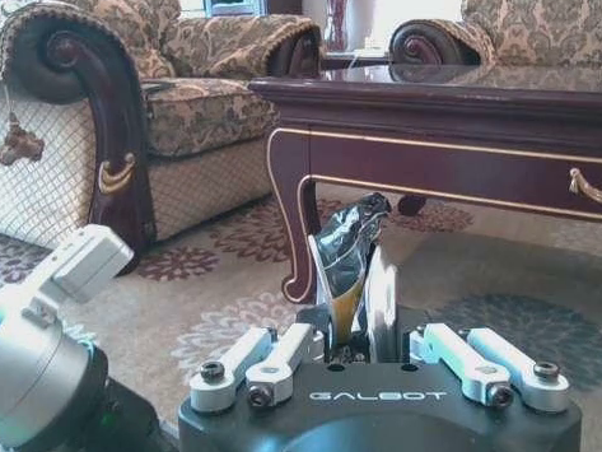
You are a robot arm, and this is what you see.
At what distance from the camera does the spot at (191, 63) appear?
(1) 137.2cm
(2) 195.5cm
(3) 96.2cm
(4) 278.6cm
2
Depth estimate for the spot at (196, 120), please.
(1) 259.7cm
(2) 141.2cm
2
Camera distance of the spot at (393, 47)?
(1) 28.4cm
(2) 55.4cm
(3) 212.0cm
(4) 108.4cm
3
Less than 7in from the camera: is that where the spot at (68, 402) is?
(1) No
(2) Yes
1
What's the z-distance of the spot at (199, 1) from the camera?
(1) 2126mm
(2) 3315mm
2
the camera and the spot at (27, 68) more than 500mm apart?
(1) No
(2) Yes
2
